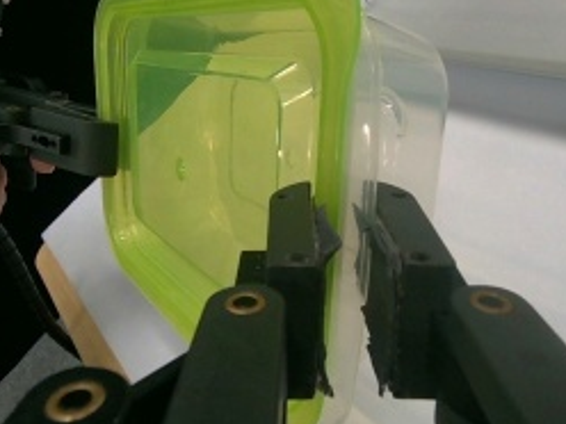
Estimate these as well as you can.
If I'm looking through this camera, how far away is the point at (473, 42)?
328 mm
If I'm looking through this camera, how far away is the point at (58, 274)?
460 mm
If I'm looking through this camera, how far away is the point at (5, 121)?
226 mm
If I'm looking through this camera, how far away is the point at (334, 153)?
93 mm
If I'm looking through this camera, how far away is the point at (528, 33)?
306 mm
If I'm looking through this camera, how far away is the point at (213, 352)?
61 mm
